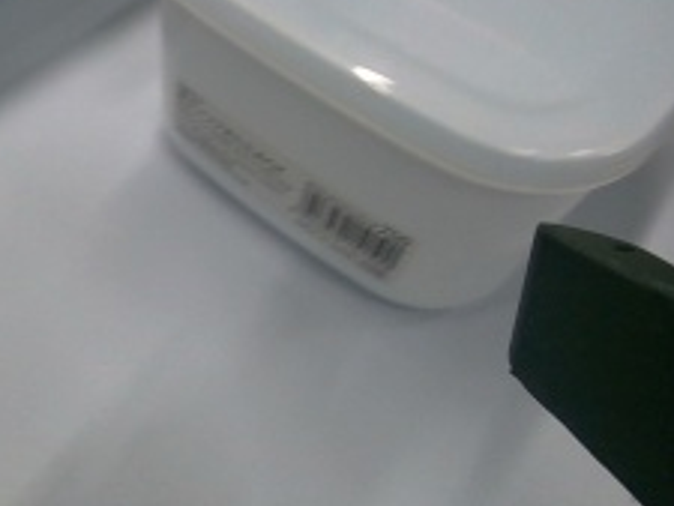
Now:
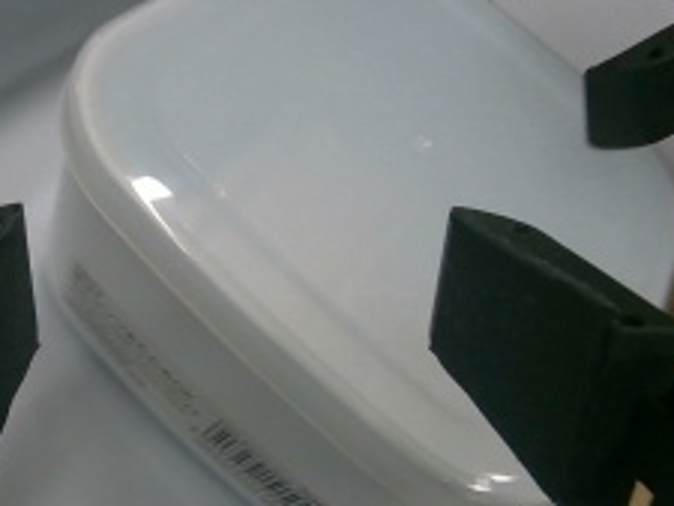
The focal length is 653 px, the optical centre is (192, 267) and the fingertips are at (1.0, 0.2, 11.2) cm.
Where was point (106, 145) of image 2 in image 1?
out of view
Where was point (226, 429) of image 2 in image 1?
[315, 191]
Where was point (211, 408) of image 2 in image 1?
[300, 173]
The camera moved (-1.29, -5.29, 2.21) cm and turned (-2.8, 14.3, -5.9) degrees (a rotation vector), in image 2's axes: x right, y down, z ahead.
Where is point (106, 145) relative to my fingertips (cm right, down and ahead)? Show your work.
Same point in image 1: out of view, so can't triangulate
Depth ~ 10.6 cm
Right of the camera = (x - centre x) * depth / focal length = (106 - 192) * 10.6 / 653 = -1.4 cm
Down from the camera = (y - centre y) * depth / focal length = (145 - 267) * 10.6 / 653 = -2.0 cm
From the fingertips = (right, down, depth) - fingertips = (-1.4, -2.0, 10.6) - (1.0, 0.2, 11.2) = (-2.4, -2.2, -0.6) cm
Would the fingertips close on that exact spot? no
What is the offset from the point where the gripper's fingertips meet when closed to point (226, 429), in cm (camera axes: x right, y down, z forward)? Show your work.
Same point in image 1: (315, 191)
Lens distortion: small
Corrected for the turn = (315, 191) rotated by (2.8, -14.3, 5.9) degrees = (160, 164)
Parallax in y = 164 - 429 = -265 px
Pixels from centre = 164 - 267 = -103 px
Depth = (focal length * move down - pixels from centre * move ahead) / parallax = (653 * (-5.29) - (-103) * 2.21) / (-265) = (-3454.37 - (-227.63)) / (-265) = -3226.74 / (-265) = 12.2 cm
Right of the camera = (x - centre x) * depth / focal length = (226 - 192) * 12.2 / 653 = 0.6 cm
Down from the camera = (y - centre y) * depth / focal length = (429 - 267) * 12.2 / 653 = 3.0 cm
From the fingertips = (right, down, depth) - fingertips = (0.6, 3.0, 12.2) - (1.0, 0.2, 11.2) = (-0.4, 2.8, 1.0) cm
Would the fingertips close on that exact spot? no
